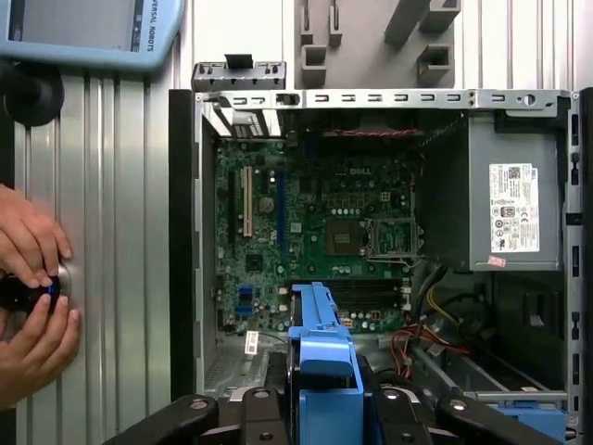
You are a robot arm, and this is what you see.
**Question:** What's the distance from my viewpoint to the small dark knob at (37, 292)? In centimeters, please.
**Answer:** 43.8 centimeters

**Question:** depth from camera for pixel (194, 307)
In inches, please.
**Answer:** 12.1 inches

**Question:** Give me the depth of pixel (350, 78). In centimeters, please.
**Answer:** 47.0 centimeters

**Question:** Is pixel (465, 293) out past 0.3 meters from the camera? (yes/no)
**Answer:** yes

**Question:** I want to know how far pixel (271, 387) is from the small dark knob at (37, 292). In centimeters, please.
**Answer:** 44.8 centimeters

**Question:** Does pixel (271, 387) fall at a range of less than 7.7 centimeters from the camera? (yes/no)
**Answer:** no

